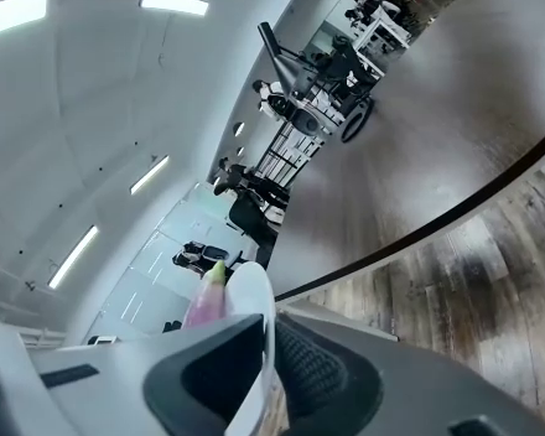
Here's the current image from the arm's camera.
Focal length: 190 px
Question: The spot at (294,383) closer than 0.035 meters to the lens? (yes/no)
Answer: no

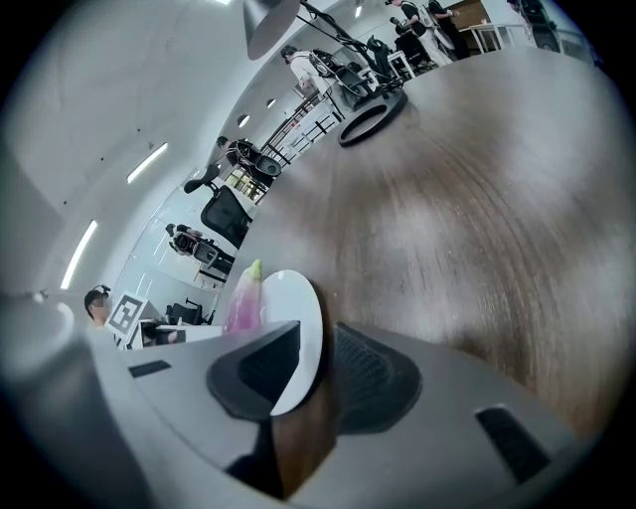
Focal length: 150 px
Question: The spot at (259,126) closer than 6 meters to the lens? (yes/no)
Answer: yes

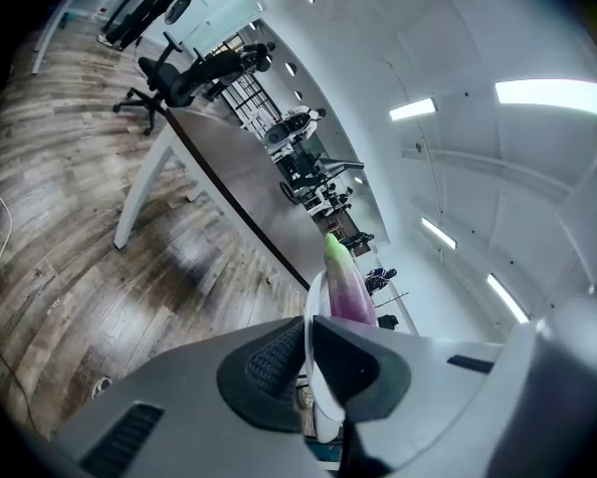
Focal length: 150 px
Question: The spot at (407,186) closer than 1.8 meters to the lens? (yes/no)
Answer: no

